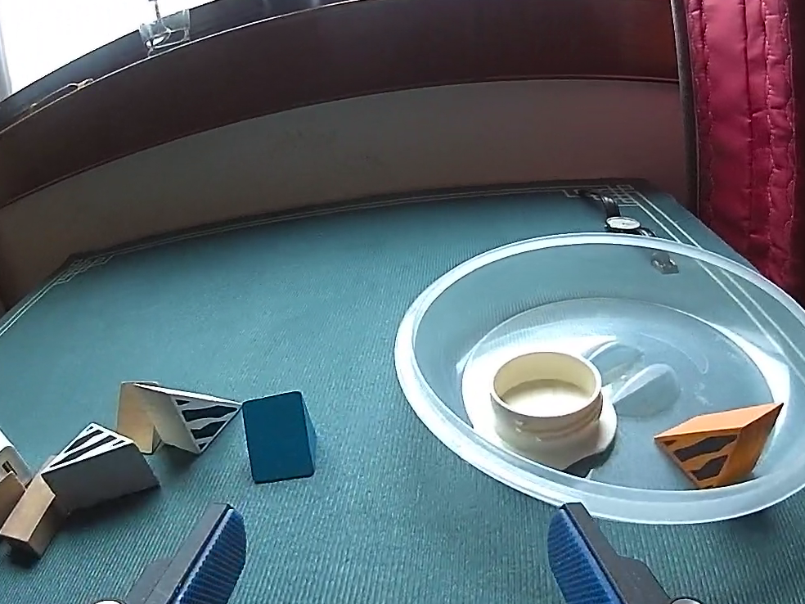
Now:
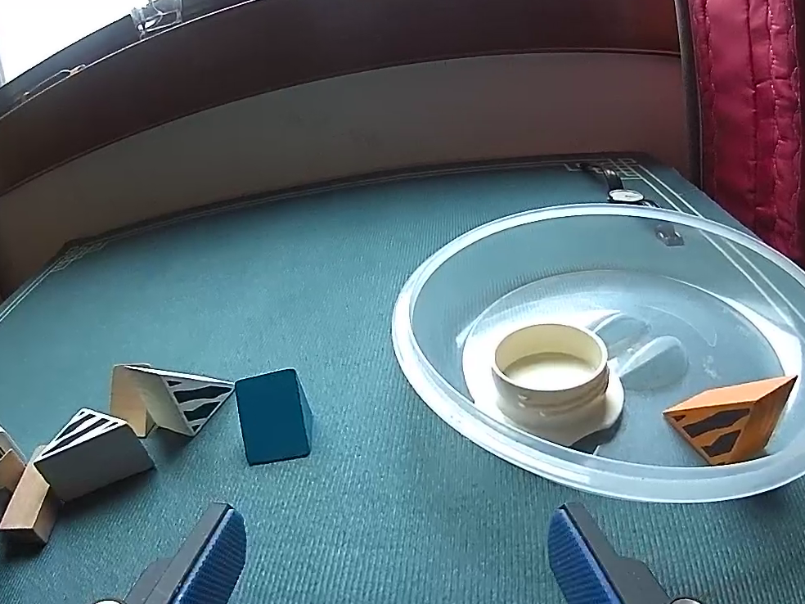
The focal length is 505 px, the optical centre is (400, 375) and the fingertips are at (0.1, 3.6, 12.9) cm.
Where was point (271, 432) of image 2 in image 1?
[276, 451]
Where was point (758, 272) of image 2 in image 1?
[751, 300]
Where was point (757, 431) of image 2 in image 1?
[744, 456]
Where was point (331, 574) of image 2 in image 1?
[335, 589]
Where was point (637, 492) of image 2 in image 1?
[628, 514]
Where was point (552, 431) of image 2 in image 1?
[548, 456]
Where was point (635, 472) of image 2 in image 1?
[626, 495]
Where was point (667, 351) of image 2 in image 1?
[660, 378]
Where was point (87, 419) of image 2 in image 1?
[95, 435]
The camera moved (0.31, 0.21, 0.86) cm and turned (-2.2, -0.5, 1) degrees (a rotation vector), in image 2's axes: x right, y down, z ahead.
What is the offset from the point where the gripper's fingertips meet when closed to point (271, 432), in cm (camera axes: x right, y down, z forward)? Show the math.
Match in image 1: (276, 451)
Lens distortion: too large to triangulate
Estimated depth ≈ 21.4 cm
Right of the camera ≈ -5.6 cm
Down from the camera ≈ 2.5 cm
From the fingertips = (right, down, depth) − fingertips = (-5.6, 2.5, 21.4) − (0.1, 3.6, 12.9) = (-5.7, -1.1, 8.5) cm
Would closing now pinch that exact spot? no
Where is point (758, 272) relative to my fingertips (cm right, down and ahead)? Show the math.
Match in image 1: (751, 300)
Lens distortion: too large to triangulate
Estimated depth ≈ 23.1 cm
Right of the camera ≈ 20.5 cm
Down from the camera ≈ -5.9 cm
From the fingertips = (right, down, depth) − fingertips = (20.5, -5.9, 23.1) − (0.1, 3.6, 12.9) = (20.4, -9.5, 10.2) cm
Would closing now pinch that exact spot? no
